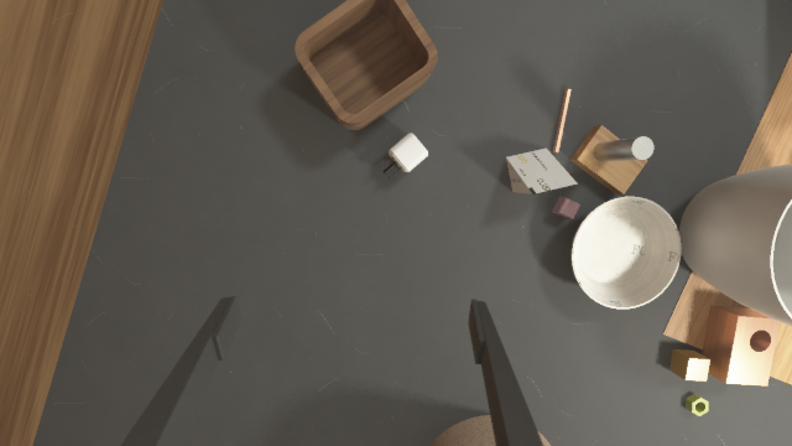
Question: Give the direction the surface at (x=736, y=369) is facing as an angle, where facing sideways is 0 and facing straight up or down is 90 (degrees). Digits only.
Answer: 90

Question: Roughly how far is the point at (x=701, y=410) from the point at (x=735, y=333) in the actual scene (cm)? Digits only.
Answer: 10.5

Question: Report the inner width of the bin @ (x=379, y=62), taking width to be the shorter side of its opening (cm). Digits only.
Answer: 7.3

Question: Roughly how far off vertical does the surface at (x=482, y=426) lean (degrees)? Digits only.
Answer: 1

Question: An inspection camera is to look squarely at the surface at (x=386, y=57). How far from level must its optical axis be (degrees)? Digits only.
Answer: 90

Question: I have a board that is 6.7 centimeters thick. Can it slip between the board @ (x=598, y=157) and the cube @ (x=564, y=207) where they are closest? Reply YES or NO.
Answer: NO

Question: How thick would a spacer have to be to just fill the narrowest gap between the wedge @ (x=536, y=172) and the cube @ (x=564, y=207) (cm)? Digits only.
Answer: 1.6

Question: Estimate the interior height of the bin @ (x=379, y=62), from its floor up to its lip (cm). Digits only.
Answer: 5.4

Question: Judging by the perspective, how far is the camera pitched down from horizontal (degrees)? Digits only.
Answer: 82

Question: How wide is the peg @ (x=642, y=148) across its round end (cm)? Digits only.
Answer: 2.0

